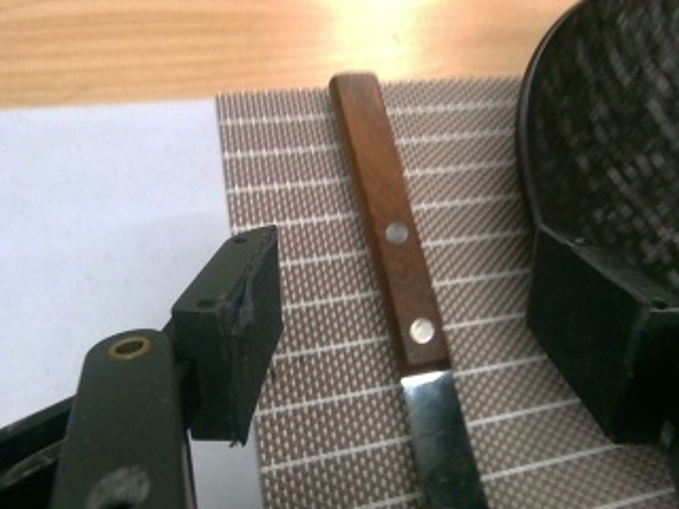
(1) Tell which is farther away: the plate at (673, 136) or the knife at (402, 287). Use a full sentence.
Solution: Between the plate at (673, 136) and the knife at (402, 287), the more distant from the lens is the plate.
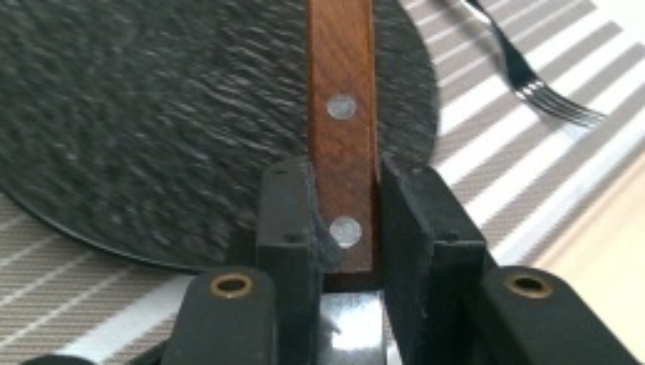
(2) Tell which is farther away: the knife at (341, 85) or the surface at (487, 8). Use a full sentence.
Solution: Between the knife at (341, 85) and the surface at (487, 8), the more distant from the lens is the surface at (487, 8).
